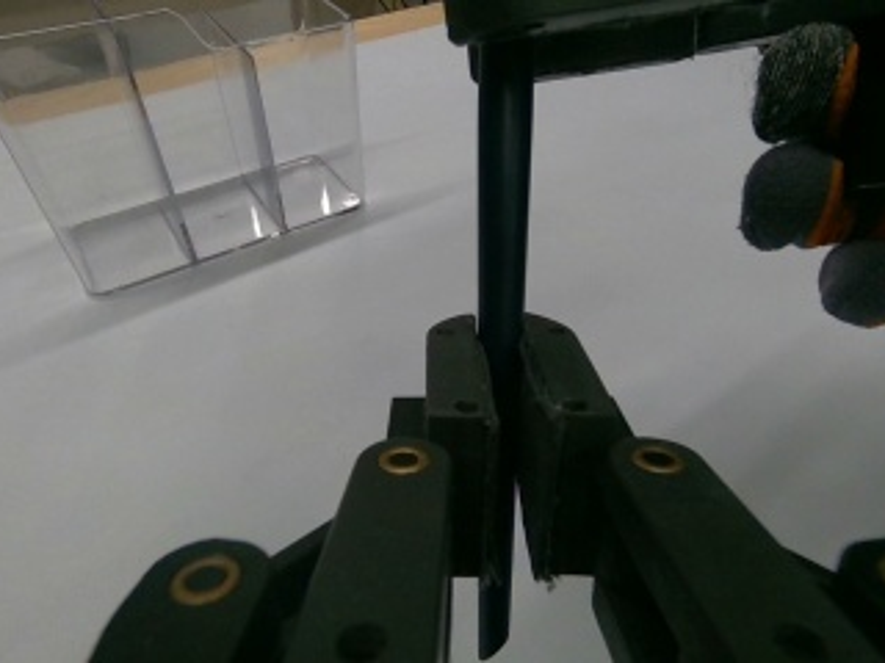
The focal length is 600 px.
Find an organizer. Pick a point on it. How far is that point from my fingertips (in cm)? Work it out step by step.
Where the fingertips would meet: pixel (489, 365), depth ≈ 11.2 cm
Organizer: pixel (172, 106), depth ≈ 20.9 cm
Ahead = object depth − fingertip depth = 20.9 − 11.2 = 9.7 cm
Right of the fingertips ≈ -10.2 cm
Down from the fingertips ≈ -8.5 cm
Total distance = √(ahead² + right² + down²) = √(9.7² + (-10.2)² + (-8.5)²) = 16.4 cm
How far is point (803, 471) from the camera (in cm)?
19.2
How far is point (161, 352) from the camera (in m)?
0.22
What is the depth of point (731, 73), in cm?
40.6
